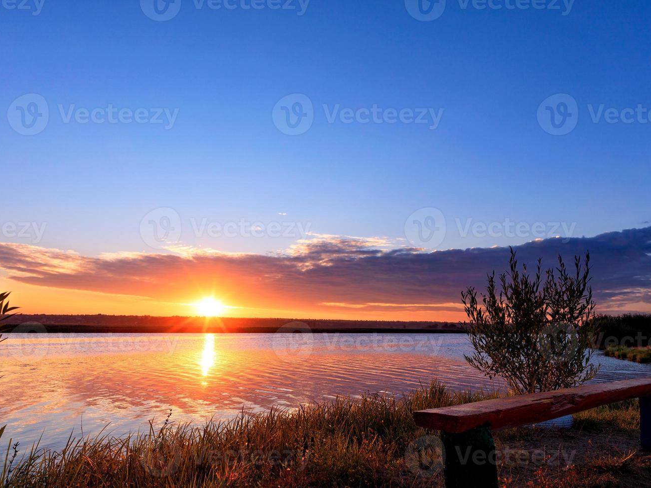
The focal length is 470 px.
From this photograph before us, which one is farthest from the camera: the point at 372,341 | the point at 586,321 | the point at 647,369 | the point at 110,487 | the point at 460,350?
the point at 372,341

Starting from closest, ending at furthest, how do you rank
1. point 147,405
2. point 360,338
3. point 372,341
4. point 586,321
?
point 586,321, point 147,405, point 372,341, point 360,338

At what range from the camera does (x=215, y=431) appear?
7.25 m

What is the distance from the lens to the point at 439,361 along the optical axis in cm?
3117

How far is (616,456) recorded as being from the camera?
6.64m

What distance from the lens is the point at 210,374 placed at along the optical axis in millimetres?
21986

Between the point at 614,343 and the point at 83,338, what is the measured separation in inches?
2253

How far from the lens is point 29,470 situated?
5622 mm

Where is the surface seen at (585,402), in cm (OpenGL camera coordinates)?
(324, -198, -581)

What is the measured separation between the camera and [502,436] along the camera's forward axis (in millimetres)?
8110

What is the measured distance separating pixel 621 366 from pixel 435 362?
35.3 ft

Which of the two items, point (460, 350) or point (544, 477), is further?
point (460, 350)

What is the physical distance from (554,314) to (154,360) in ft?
84.4

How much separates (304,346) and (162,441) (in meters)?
41.8

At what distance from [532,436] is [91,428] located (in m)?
9.58

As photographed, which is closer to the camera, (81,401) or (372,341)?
(81,401)

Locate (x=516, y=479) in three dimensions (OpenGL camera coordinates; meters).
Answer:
(2.35, -2.89, -5.71)

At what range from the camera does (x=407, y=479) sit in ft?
18.2

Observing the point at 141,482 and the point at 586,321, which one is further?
the point at 586,321

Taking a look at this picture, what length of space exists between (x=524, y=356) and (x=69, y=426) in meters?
10.7

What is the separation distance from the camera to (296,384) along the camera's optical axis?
1813cm

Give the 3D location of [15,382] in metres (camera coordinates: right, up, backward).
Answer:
(-12.33, -5.51, -18.61)

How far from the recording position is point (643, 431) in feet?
23.7
